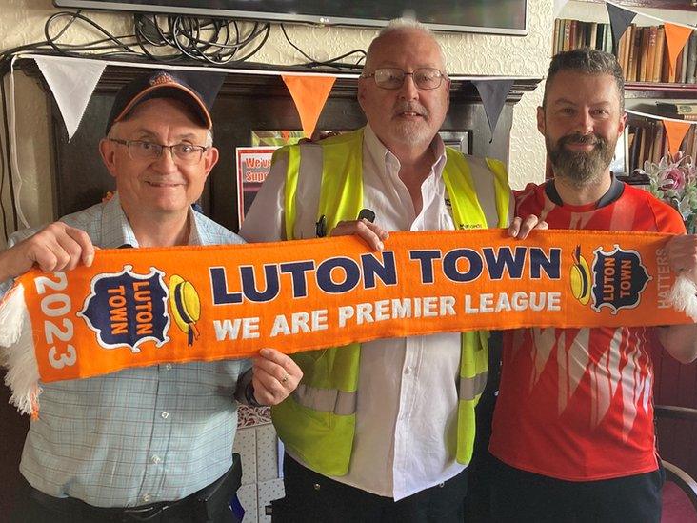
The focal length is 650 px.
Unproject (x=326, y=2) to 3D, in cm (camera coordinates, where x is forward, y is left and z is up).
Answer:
(219, 7, 87)

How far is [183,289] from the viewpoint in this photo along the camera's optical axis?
127 centimetres

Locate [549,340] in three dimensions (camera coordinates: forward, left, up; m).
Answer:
(1.50, -0.47, -0.18)

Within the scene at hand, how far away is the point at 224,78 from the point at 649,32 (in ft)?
6.52

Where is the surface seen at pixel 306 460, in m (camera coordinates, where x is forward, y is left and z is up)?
(1.45, 0.09, -0.44)

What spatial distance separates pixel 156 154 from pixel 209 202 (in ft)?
3.21

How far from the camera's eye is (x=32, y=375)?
1.15 m

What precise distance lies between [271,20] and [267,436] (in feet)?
4.63

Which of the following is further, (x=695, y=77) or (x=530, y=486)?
(x=695, y=77)

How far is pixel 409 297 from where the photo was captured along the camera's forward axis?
56.0 inches

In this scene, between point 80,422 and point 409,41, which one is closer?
point 80,422

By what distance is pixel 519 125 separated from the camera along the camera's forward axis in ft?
8.44

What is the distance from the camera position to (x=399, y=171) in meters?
1.49

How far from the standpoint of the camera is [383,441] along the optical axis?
4.57ft

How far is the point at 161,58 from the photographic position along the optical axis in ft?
6.74

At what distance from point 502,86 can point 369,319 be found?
4.12 feet

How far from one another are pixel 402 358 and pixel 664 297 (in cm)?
64

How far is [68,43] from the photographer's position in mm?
2000

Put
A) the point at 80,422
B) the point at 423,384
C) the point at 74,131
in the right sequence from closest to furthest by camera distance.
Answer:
the point at 80,422, the point at 423,384, the point at 74,131

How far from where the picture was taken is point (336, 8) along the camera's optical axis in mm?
2206

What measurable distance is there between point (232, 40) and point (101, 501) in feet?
4.94

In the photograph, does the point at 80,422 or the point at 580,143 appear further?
the point at 580,143

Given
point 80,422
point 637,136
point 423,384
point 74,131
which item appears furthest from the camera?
point 637,136
